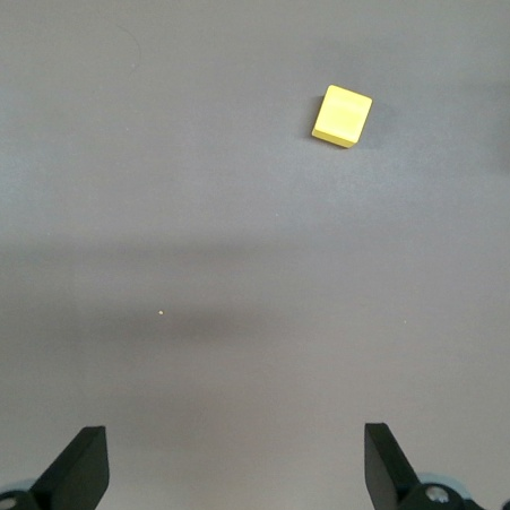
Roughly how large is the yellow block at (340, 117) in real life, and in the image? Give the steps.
Actual size ≈ 6.0 cm
Endpoints: (332, 144), (350, 90)
Size in pixels = √((350 − 332)² + (144 − 90)²) = 57 px
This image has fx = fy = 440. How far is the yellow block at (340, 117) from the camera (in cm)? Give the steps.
Depth = focal length × actual size ÷ size in pixels = 440 × 6.0 ÷ 57 = 46.3 cm
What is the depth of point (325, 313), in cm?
56.2
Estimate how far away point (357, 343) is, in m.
0.567
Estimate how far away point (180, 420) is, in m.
0.593
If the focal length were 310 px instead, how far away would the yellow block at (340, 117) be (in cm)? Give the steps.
Depth = focal length × actual size ÷ size in pixels = 310 × 6.0 ÷ 57 = 32.6 cm
